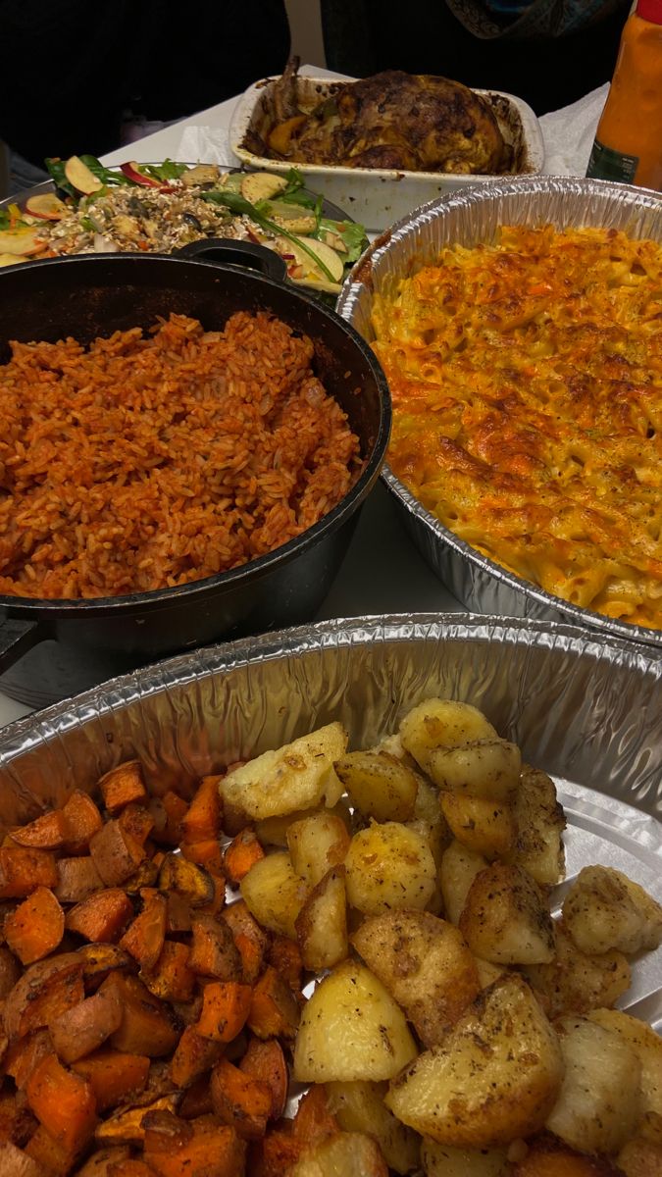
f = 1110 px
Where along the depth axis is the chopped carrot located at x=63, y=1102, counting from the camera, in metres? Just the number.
0.42

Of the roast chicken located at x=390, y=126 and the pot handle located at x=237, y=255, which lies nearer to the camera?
pot handle

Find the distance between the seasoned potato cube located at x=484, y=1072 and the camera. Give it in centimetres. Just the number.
41

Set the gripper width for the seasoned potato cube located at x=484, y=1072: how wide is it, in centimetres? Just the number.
5

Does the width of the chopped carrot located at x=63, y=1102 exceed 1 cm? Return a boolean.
True

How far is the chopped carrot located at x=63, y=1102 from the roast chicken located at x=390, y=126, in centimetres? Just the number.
87

